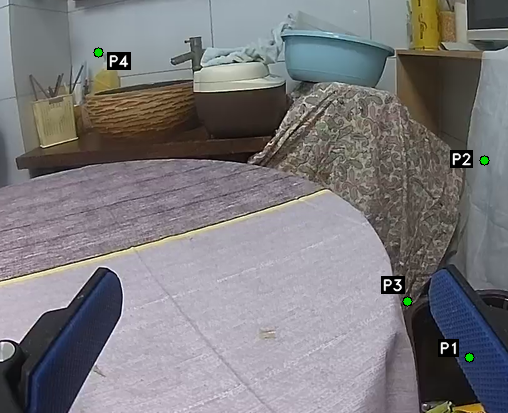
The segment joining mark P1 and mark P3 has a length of 45.0 inches.
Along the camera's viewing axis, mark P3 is 43.6 inches out.
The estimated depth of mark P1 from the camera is 3.1 inches.
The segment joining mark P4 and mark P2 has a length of 53.4 inches.
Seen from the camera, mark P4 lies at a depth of 52.2 inches.
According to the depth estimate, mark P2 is 26.9 inches from the camera.
